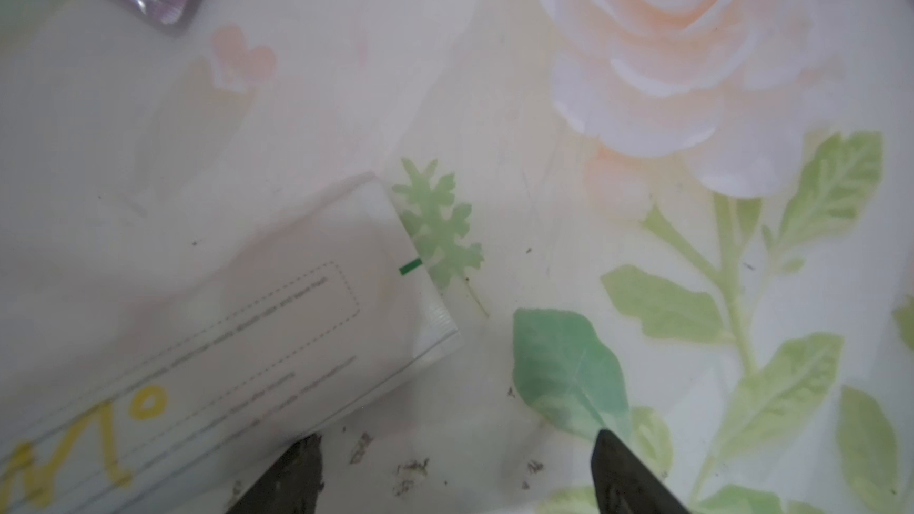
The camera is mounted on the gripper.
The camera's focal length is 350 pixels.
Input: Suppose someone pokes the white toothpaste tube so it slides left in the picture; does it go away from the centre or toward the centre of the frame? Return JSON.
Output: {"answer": "away from the centre"}
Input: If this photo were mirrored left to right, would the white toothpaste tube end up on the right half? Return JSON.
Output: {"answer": "yes"}
